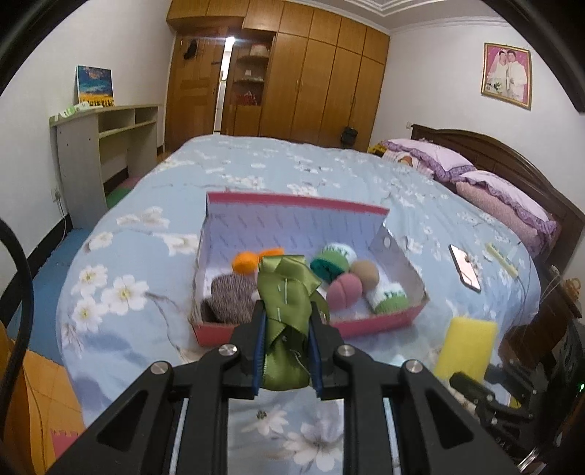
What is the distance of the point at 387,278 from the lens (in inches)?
12.78

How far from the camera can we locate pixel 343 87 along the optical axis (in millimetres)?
2362

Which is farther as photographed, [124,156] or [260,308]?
[124,156]

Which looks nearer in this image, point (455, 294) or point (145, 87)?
point (455, 294)

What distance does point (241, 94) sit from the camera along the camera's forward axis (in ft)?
8.53

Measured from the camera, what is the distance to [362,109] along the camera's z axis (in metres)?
2.57

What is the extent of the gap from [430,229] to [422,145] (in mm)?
1156

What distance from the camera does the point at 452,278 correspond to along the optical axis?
37.0 cm

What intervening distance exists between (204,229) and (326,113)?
3.01m

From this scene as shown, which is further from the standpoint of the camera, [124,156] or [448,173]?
[124,156]

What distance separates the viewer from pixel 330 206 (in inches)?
12.51

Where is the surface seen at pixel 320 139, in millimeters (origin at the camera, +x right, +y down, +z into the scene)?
(506, -1529, 2780)

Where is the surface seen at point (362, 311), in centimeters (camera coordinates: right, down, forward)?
(10.3, 7.9, 27.0)

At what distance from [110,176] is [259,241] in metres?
2.04

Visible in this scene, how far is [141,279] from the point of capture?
0.24 metres

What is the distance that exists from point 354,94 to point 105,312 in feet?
11.08

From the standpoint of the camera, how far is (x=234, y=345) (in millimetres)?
80
